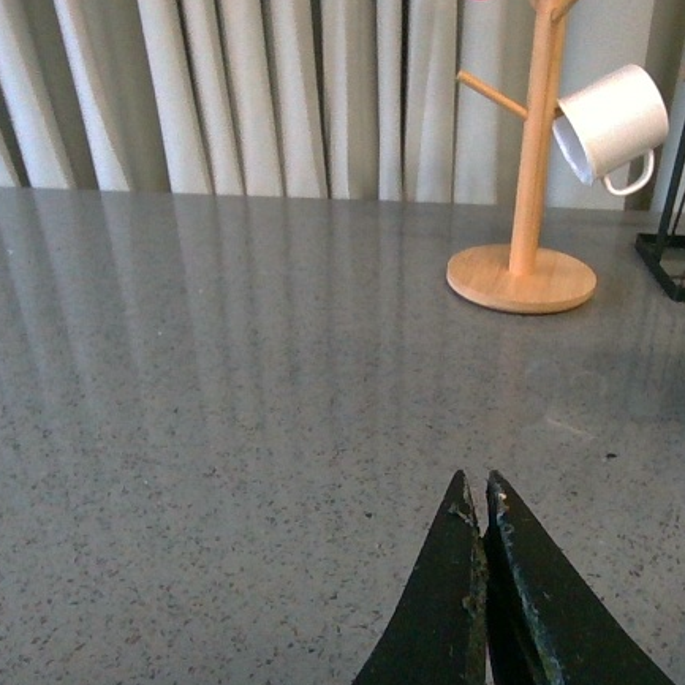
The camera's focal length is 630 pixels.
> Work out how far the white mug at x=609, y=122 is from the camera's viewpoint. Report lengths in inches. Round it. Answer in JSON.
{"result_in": 18}
